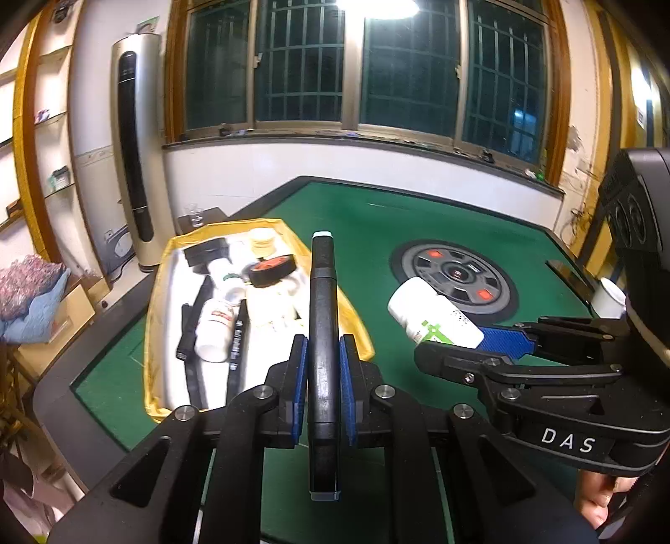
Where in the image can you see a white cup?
(609, 297)

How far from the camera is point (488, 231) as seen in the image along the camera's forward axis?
0.525 meters

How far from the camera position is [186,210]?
169.7 centimetres

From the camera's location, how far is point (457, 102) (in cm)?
104.5

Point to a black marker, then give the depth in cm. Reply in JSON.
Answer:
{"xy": [323, 301], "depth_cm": 12.4}

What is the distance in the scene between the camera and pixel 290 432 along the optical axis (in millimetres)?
65

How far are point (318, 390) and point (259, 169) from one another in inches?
60.19

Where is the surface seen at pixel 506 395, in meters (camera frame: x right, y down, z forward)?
(0.070, 0.046, 0.071)

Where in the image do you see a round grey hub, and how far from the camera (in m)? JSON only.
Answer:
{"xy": [457, 276], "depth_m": 0.358}

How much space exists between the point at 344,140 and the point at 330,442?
1367 millimetres

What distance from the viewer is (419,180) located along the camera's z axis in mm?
1216

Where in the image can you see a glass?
(195,216)

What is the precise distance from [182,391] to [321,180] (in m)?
0.699

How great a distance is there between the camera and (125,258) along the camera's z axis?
5.226 feet

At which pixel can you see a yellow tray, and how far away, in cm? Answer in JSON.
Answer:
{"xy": [168, 268], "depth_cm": 30.2}

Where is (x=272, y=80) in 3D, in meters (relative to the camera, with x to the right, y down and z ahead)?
(-0.318, -1.226, 1.271)

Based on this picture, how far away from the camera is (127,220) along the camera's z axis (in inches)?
53.29

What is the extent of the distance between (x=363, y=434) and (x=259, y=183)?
157.5 centimetres

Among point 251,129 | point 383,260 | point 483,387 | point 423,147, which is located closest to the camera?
point 483,387

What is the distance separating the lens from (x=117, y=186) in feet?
4.363

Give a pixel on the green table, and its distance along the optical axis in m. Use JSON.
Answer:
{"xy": [419, 218], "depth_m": 0.548}

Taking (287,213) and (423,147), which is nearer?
(287,213)

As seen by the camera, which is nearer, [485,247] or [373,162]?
[485,247]
